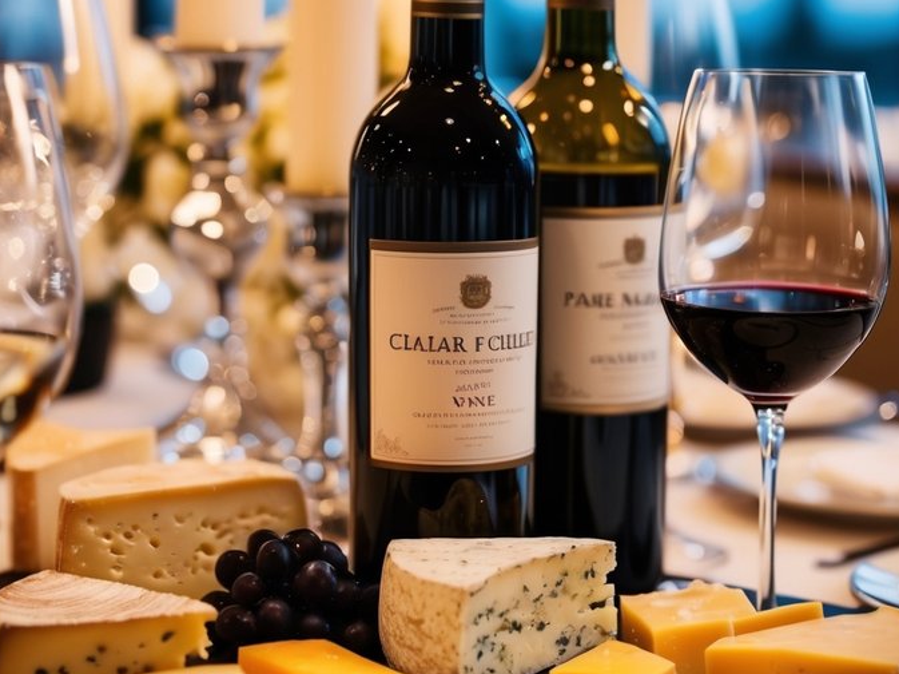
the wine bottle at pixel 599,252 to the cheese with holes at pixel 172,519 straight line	19.3 cm.
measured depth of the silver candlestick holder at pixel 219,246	133.7 cm.
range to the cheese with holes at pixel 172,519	104.8 cm.
